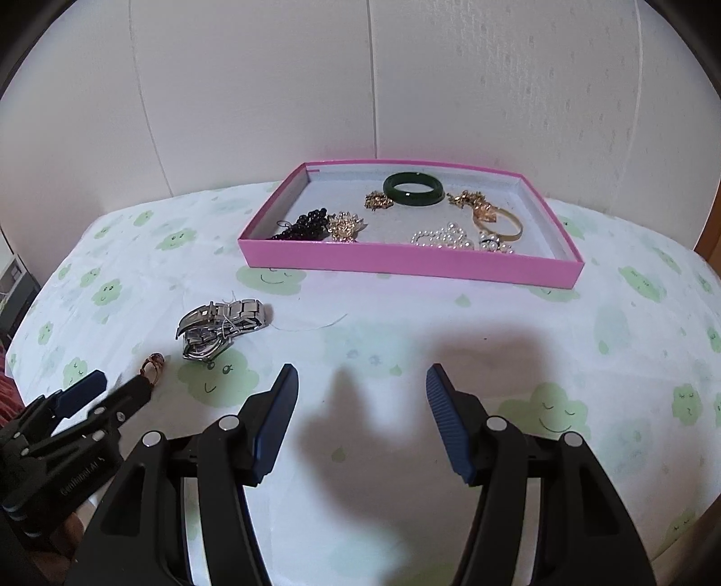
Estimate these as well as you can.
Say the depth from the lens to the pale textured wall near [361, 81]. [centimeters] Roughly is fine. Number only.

26

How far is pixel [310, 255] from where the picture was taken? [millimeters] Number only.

214

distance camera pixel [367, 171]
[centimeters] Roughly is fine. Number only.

33

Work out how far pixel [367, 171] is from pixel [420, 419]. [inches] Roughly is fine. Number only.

12

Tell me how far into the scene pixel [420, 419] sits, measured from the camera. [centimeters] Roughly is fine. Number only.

14

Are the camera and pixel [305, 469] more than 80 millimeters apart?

Yep.

